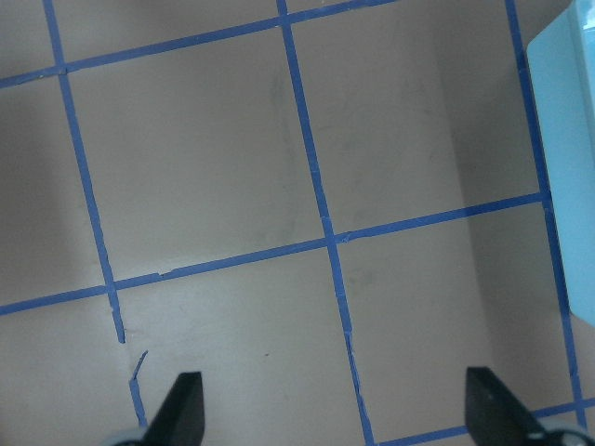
<question>What's the distance from my viewpoint to the spot at 354,37?</question>
<answer>454 millimetres</answer>
<question>How far into the scene is the spot at 103,174, counting from the camera?</question>
<answer>464 millimetres</answer>
<question>Give the depth of the spot at 98,229 relative to the camera.</question>
<answer>467 millimetres</answer>
<question>From this vantage point, how far off is the spot at 469,380?</question>
<answer>140 millimetres</answer>
<question>What's the distance to the spot at 419,70 from the camera position?</question>
<answer>456 millimetres</answer>
<question>Find the distance between the spot at 354,37 and the spot at 419,70.</question>
<answer>77 millimetres</answer>
<question>the depth at the spot at 73,214?</question>
<answer>466 millimetres</answer>
